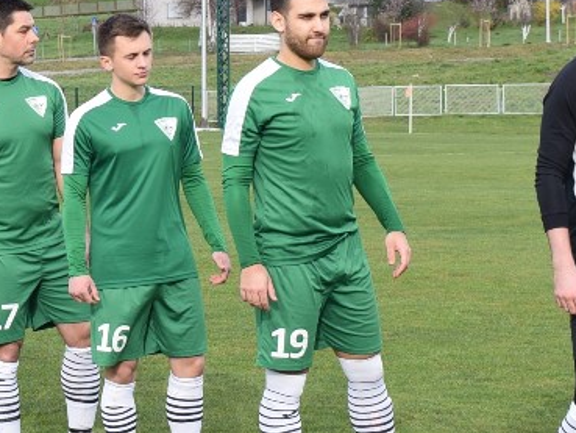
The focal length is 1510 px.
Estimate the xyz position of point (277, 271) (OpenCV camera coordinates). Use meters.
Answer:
(-0.05, 0.25, 6.81)

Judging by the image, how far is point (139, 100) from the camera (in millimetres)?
7335

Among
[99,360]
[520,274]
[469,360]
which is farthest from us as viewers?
[520,274]

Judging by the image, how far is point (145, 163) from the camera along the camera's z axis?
23.8ft

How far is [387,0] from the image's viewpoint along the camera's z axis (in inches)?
3122

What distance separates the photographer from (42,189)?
304 inches

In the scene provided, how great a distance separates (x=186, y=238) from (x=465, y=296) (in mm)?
7009

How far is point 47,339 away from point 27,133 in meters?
4.77

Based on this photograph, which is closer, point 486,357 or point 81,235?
point 81,235

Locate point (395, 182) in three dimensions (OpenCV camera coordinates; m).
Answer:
(1.92, -0.62, 27.38)

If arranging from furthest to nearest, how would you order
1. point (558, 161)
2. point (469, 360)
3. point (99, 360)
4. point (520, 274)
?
point (520, 274) > point (469, 360) > point (99, 360) > point (558, 161)

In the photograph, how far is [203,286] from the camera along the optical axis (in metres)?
15.0

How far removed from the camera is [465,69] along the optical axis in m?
58.9

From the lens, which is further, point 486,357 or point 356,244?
point 486,357

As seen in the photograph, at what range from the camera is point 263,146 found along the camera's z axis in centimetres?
684

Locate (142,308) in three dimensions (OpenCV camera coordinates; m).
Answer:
(-0.70, 0.44, 7.25)

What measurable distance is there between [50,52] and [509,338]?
6437 centimetres

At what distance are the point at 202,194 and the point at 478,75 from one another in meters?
51.3

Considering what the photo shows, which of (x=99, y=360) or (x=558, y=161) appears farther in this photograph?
(x=99, y=360)

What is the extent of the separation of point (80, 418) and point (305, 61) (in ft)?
8.19

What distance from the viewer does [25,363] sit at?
11108 mm

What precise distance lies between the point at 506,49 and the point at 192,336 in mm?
61133

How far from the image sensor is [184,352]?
726cm
